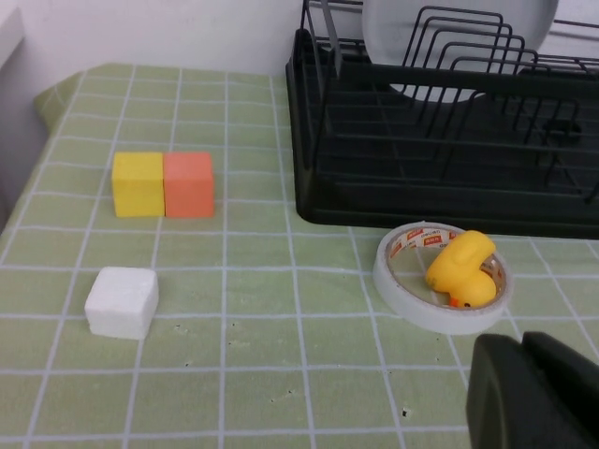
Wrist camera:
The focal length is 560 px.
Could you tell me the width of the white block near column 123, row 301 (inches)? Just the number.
1.7

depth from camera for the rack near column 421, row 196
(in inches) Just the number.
18.3

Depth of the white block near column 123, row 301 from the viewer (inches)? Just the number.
13.5

